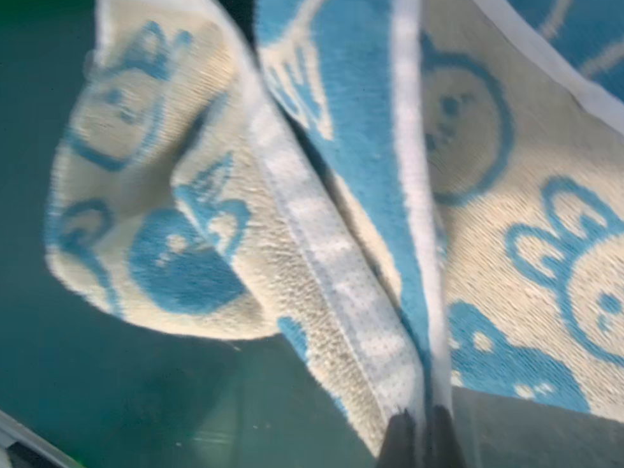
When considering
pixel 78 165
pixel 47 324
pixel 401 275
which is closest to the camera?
pixel 401 275

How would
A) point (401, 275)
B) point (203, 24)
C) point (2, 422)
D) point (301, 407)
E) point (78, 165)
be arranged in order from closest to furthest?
point (401, 275)
point (203, 24)
point (78, 165)
point (301, 407)
point (2, 422)

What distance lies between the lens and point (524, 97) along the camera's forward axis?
0.125 m

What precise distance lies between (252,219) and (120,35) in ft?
0.397

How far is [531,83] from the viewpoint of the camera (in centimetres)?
12.2

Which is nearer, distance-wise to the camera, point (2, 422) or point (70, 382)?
point (70, 382)

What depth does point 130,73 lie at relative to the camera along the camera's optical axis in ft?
0.710

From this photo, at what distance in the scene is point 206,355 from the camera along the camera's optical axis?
29.0 centimetres

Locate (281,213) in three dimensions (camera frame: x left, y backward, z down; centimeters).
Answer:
(0.8, -14.7, -0.7)

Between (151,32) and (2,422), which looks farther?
(2,422)

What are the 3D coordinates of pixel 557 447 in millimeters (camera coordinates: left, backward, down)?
(-100, -163, 82)

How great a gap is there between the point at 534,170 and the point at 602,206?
24 mm

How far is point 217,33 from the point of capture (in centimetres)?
18.3

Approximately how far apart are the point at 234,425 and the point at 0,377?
342 millimetres

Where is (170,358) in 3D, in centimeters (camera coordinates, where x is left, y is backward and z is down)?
(8.7, -31.7, 7.5)

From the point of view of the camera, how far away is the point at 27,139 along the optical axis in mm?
327

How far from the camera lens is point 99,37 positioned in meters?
0.245

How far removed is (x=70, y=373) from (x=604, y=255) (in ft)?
1.393

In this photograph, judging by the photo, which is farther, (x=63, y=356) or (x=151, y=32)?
(x=63, y=356)

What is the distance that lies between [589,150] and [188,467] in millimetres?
345

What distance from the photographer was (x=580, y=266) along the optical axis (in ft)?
0.434

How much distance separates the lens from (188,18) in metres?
0.192

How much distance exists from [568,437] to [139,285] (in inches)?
7.24
